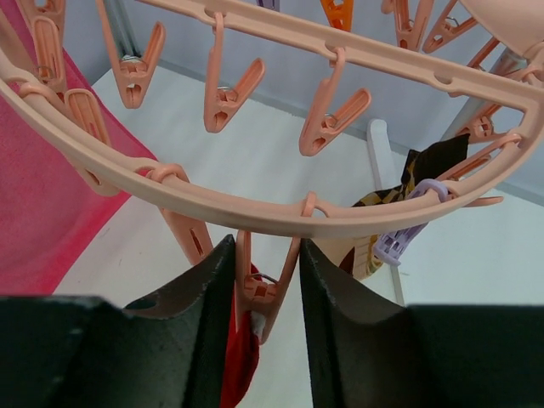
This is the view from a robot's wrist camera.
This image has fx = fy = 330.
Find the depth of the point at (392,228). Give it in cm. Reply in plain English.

Relative to the camera, the point at (392,228) sits at a depth of 13.2 centimetres.

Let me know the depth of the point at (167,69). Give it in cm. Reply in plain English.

The camera is separated from the point at (167,69) by 64.9 centimetres.

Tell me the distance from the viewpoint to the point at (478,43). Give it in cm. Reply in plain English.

The picture puts the point at (478,43) at a depth of 41.8 centimetres.

